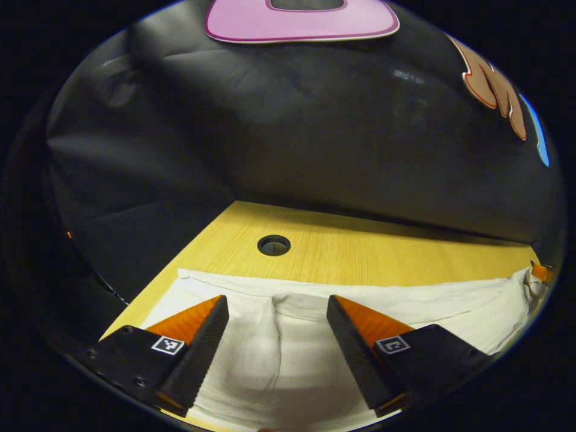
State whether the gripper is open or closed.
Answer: The gripper is open.
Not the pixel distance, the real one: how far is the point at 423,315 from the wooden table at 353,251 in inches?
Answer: Straight line: 6.4 inches.
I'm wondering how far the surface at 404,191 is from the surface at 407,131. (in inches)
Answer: 4.3 inches
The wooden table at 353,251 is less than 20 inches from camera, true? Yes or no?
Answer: yes
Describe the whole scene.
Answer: A white cloth lies spread over a light wooden surface with a round dark-rimmed hole in it. Dark sheeting with pink, brown and blue shapes on it rises behind the surface. Two black and orange gripper fingers with square markers reach in from the bottom.
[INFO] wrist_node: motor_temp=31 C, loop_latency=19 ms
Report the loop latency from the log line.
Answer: The loop latency is 19 ms.
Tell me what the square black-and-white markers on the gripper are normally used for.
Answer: They are normally used to let a camera track the position of the parts they are attached to.
